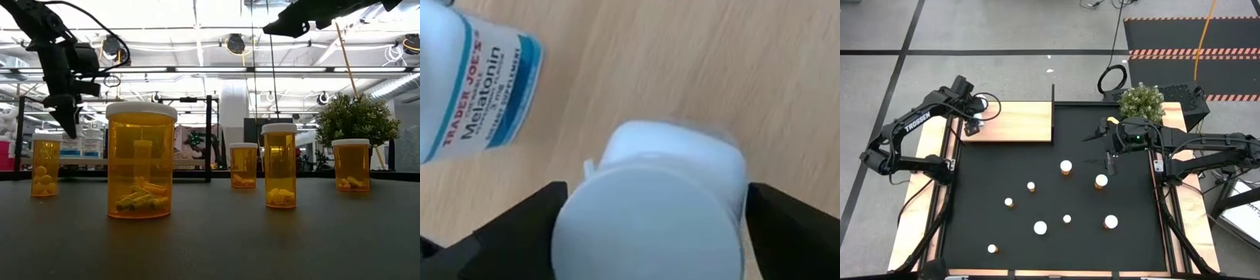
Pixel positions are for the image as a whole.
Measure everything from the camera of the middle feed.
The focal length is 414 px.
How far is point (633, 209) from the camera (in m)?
0.08
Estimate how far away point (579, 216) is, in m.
0.08
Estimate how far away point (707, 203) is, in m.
0.08
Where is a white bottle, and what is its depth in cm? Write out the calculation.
Location: (649, 252)
Edges: (557, 218), (743, 255)
Span in pixels = sqrt((743 - 557)^2 + (255 - 218)^2) = 190 px
Physical span ≈ 3.7 cm
Depth = focal length * physical span / span in pixels = 414 * 3.7 / 190 = 8.1 cm
